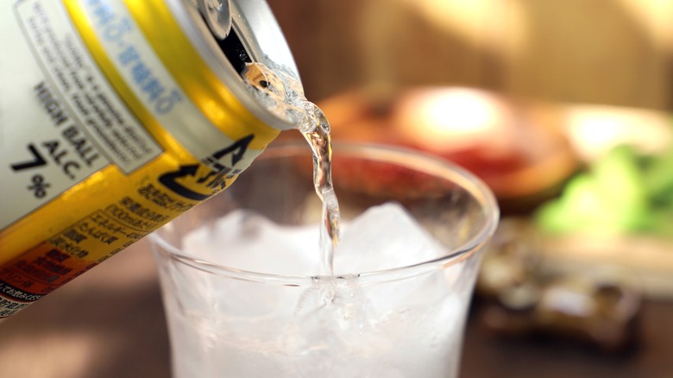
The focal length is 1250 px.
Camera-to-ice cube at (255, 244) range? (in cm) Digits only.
34
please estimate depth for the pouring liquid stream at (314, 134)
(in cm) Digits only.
30
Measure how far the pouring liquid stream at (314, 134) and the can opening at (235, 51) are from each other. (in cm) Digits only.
3
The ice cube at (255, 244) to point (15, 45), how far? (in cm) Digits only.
10
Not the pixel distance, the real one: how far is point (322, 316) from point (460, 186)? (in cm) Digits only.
7
